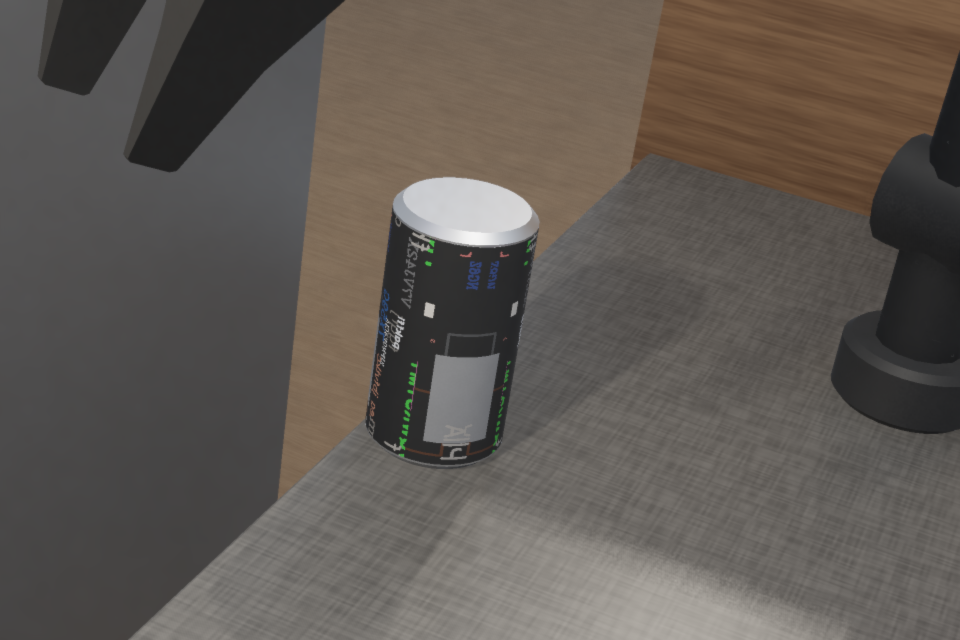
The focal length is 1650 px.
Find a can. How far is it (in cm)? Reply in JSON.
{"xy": [450, 321], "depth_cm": 72.7}
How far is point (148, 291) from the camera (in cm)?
112.7
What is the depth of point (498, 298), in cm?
72.7
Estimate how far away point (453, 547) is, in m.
0.715
